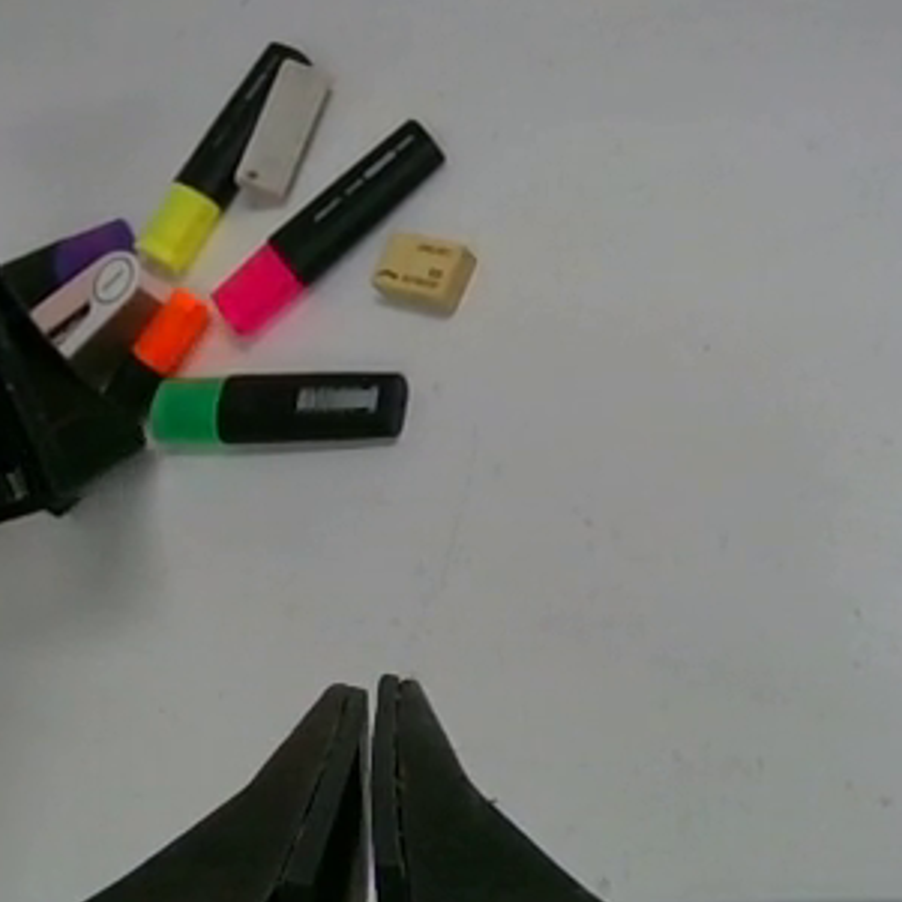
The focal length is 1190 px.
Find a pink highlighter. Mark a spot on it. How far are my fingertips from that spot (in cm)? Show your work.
Where the fingertips would meet: at (374, 707), depth ≈ 14.9 cm
Pink highlighter: at (406, 157), depth ≈ 44.3 cm
Ahead = object depth − fingertip depth = 44.3 − 14.9 = 29.4 cm
Right of the fingertips ≈ 0.1 cm
Down from the fingertips ≈ -16.8 cm
Straight-line distance = √(ahead² + right² + down²) = √(29.4² + 0.1² + (-16.8)²) = 33.9 cm
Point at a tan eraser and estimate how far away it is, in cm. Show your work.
Location: (421, 274)
Opposite edges: (380, 260), (467, 284)
Size in the image = √((467 − 380)² + (284 − 260)²) = 90 px
Physical size ≈ 3.4 cm
Distance from the camera = focal length × physical size ÷ size in the image = 1190 × 3.4 ÷ 90 = 45.0 cm
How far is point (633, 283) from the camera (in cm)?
39.8
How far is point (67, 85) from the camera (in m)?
0.57
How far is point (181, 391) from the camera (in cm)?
45.4
